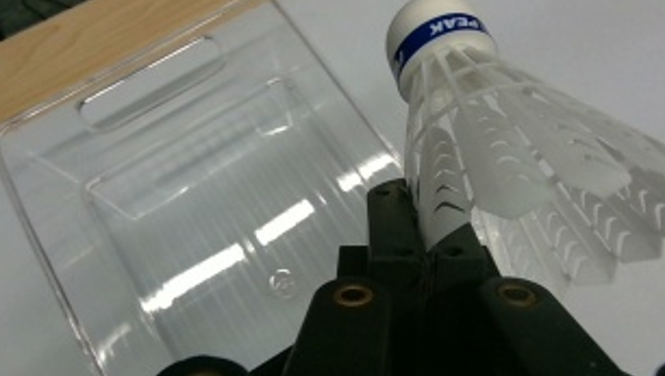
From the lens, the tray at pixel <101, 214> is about 30.1 centimetres away.
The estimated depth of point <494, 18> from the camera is 33.7 centimetres.
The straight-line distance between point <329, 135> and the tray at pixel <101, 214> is 15.0 centimetres.
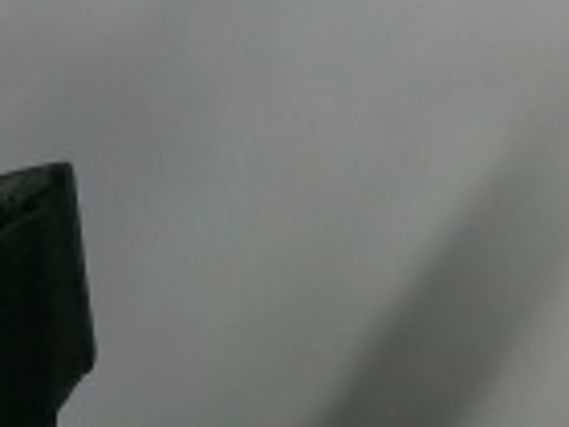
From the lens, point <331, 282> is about 17.6 centimetres away.
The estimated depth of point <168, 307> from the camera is 17.8 centimetres.
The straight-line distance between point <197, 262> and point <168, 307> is 1.0 centimetres.
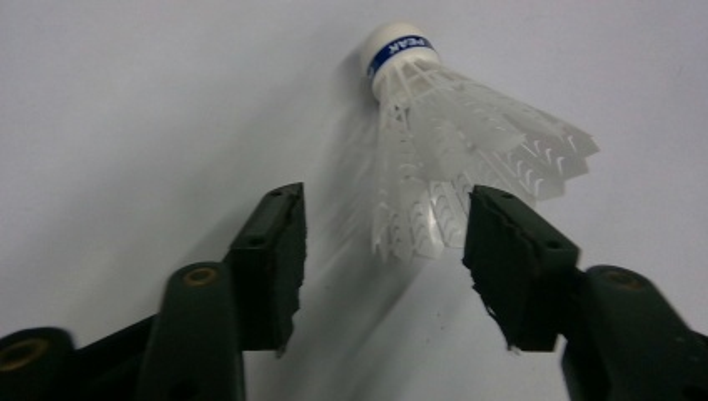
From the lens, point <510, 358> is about 12.1 centimetres away.
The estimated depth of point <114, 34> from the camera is 13.4 centimetres.
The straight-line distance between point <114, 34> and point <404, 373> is 16.0 centimetres.
